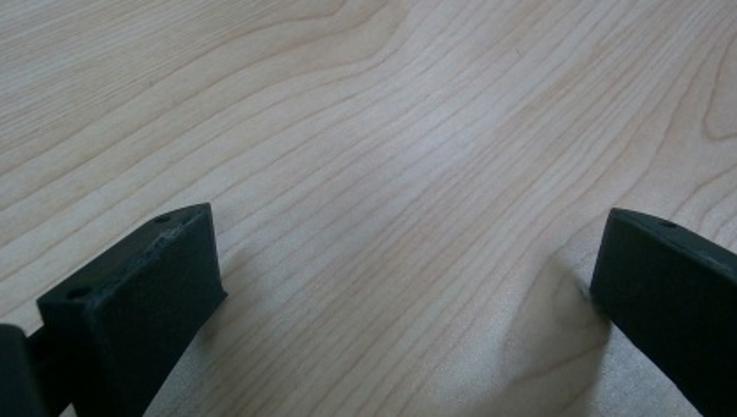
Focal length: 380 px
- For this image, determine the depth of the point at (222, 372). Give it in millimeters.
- 87 mm
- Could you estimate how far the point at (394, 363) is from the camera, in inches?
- 3.5 in
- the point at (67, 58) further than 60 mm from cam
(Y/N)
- Y
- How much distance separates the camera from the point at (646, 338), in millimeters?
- 71 mm
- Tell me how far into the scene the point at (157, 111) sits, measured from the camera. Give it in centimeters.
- 11.8 cm
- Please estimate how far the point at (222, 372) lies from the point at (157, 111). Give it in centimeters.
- 8.1 cm
